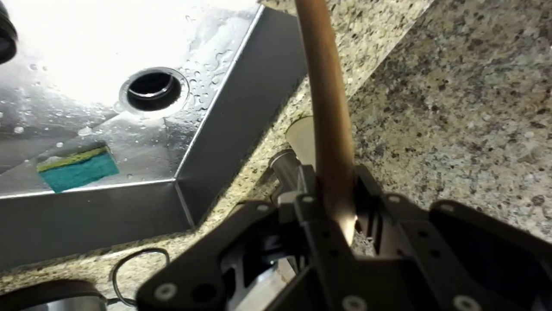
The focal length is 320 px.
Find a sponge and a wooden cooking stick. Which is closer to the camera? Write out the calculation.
Sponge: at (70, 172), depth ~ 56.8 cm
Wooden cooking stick: at (330, 110), depth ~ 15.3 cm
Comparison: 15.3 < 56.8
Closer: wooden cooking stick
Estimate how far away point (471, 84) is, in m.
0.40
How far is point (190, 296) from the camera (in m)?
0.08
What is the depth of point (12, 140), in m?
0.48
